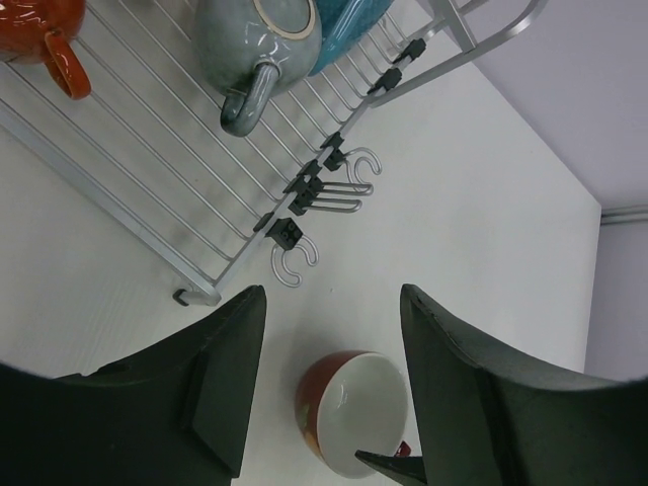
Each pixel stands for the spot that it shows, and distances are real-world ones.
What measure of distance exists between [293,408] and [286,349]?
62 mm

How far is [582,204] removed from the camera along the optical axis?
83.6 centimetres

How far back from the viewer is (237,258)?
0.314 meters

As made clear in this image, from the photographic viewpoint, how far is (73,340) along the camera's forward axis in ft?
1.000

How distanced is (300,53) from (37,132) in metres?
0.209

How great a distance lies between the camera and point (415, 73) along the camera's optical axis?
1.837 ft

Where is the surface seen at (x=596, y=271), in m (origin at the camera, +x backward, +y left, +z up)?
(-0.893, -0.611, -0.064)

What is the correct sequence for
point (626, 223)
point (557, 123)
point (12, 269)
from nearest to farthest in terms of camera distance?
point (12, 269) → point (557, 123) → point (626, 223)

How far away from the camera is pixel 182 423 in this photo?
0.228 feet

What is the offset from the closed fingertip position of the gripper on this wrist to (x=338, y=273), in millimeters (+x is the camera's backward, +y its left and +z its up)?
(-306, -10, -15)

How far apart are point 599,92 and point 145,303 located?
71.5 cm

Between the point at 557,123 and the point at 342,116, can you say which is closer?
the point at 342,116

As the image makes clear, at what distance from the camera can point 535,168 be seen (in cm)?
72.9

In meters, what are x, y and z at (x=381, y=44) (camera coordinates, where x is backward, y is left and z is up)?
(-0.523, -0.069, 0.265)

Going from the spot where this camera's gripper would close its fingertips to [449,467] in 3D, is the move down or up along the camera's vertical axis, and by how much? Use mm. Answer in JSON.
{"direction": "down", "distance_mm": 31}

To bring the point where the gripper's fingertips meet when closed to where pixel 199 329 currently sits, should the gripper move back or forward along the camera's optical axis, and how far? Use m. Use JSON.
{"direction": "back", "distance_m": 0.050}

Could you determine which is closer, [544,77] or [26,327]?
[26,327]

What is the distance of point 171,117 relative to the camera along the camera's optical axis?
35.8cm

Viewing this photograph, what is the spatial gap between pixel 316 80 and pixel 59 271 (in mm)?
326

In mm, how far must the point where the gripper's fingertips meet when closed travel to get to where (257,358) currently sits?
36

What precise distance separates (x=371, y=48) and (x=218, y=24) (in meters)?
0.292

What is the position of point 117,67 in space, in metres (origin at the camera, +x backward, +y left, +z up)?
(-0.334, 0.181, 0.151)

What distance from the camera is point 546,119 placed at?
0.709m

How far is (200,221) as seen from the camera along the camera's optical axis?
1.210 feet

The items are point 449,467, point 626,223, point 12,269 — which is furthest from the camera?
point 626,223

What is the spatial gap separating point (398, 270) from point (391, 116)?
0.203 metres
